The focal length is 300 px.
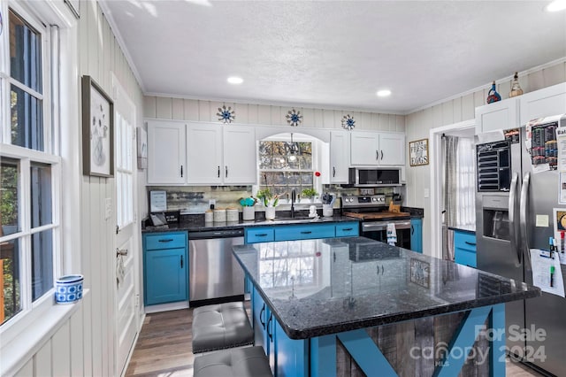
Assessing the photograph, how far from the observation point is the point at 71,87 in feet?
4.42

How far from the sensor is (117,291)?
2.15 m

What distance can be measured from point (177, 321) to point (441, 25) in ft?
11.4

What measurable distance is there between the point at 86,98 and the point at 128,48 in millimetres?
1217

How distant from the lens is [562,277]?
204cm

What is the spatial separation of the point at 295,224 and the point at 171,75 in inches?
85.1

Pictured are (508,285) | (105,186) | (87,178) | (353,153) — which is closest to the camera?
(508,285)

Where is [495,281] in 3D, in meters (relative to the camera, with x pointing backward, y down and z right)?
(-1.36, 0.42, 0.95)

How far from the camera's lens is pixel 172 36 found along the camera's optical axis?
2283 millimetres

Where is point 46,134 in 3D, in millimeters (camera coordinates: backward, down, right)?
(-1274, -228, -991)

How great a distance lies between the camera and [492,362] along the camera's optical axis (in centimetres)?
136

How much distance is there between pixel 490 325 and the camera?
1.35 metres

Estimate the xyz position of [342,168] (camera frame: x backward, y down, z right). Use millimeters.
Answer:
(-4395, -287, 862)

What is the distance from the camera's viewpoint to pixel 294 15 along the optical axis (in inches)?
79.0

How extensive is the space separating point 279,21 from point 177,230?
2.32 metres

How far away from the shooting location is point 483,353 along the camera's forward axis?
1.35 meters

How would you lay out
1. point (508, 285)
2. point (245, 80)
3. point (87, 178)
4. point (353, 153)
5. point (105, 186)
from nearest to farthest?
point (508, 285), point (87, 178), point (105, 186), point (245, 80), point (353, 153)

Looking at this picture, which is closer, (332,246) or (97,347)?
(97,347)

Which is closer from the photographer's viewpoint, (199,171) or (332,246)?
(332,246)

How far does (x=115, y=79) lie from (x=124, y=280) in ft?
5.02

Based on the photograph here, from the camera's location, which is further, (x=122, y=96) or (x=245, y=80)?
(x=245, y=80)

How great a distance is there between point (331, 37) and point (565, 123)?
170 centimetres

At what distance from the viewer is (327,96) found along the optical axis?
3.87m
